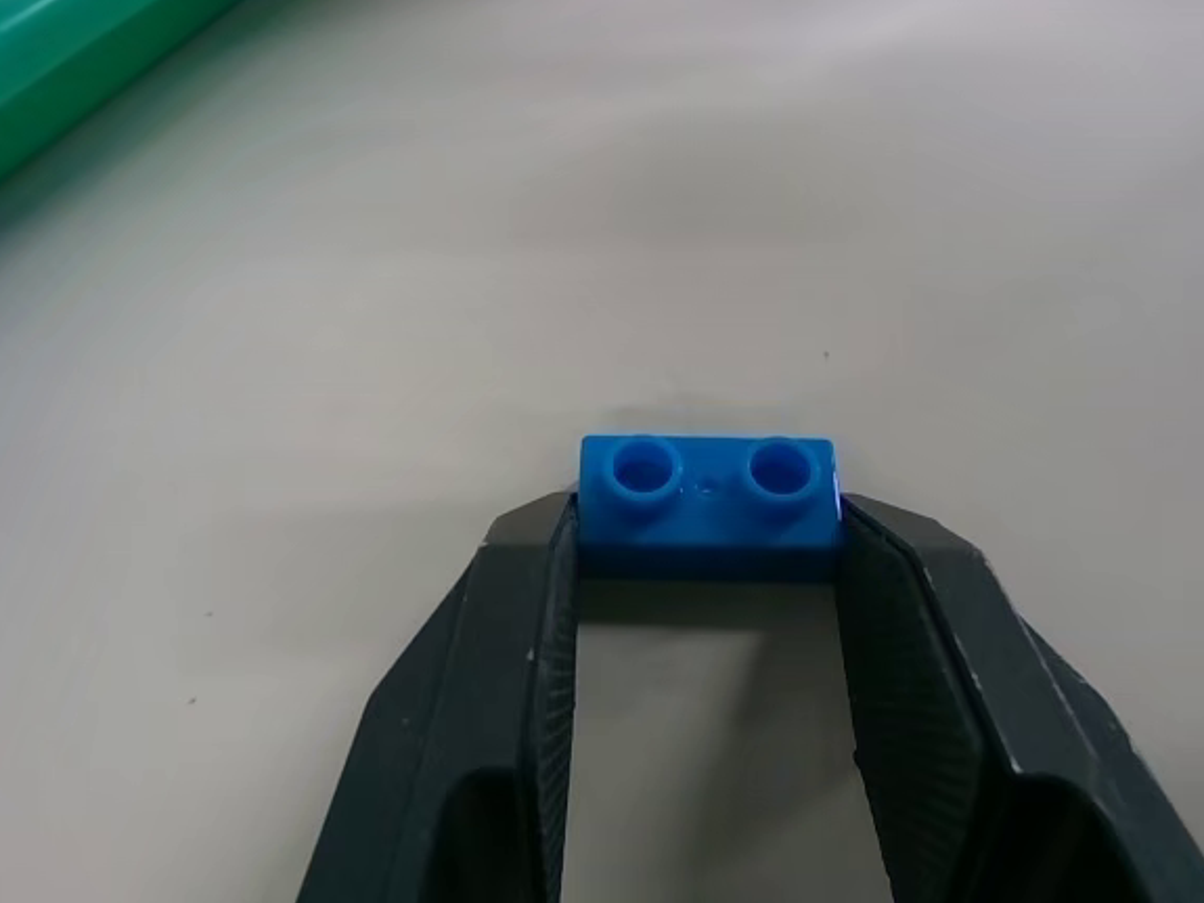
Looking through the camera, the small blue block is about ten centimetres away.
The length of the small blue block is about three centimetres.
